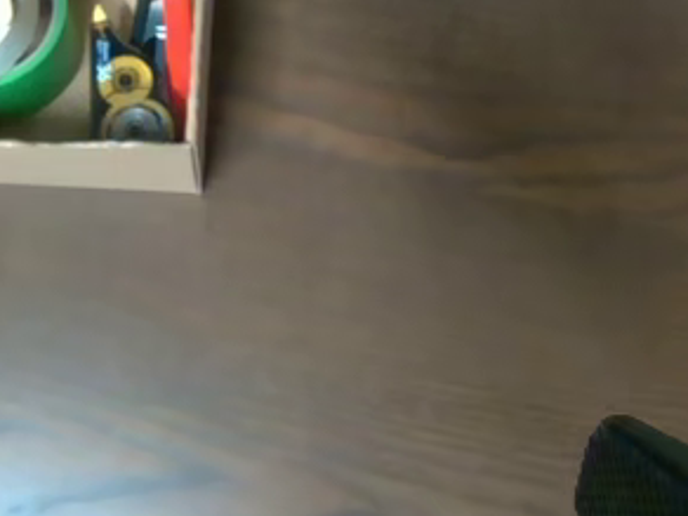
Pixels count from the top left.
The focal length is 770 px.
Let me check the distance from the point at (545, 451) to the point at (644, 78). [inches] Roughly is fine. Format: JSON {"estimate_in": 9}
how far the point at (609, 338) from the point at (163, 451)
[inches] Roughly is fine. Format: JSON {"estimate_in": 10}
How much distance separates the camera from the point at (17, 255) in inches? Roughly is fine. Format: JSON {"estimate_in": 16}
